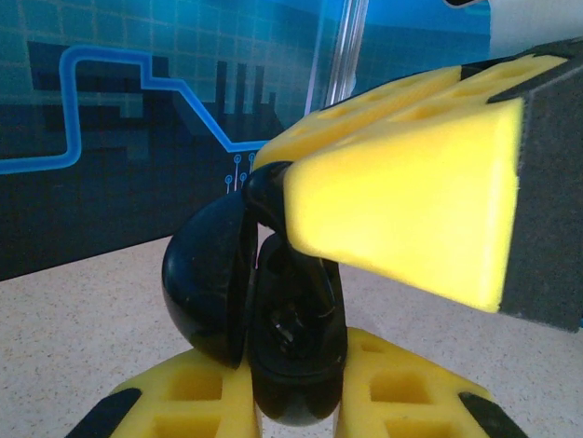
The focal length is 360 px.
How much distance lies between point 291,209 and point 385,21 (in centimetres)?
80.6

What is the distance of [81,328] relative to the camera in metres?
0.413

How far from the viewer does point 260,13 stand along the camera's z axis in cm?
62.1

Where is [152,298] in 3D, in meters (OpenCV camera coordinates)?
(-0.185, 0.106, 0.481)

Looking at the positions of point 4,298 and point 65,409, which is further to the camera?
point 4,298

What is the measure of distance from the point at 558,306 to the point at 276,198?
0.186 ft

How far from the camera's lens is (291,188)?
60 millimetres

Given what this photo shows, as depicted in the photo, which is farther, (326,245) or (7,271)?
(7,271)

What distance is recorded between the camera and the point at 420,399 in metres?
0.064

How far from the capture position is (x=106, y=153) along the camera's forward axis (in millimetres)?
514

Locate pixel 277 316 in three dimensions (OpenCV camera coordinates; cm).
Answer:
(-0.3, 2.0, 7.6)

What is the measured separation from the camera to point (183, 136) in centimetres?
59.7

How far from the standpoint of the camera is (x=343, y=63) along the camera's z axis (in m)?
0.790

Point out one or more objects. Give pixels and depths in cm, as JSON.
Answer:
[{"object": "black charging case", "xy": [293, 368], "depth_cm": 6.6}, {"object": "black earbud", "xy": [264, 189], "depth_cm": 6.7}]

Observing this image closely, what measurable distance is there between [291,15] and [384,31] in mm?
202

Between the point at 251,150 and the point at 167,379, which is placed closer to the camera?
the point at 167,379

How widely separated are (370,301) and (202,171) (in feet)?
1.188

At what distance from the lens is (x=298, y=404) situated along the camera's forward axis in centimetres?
6.8
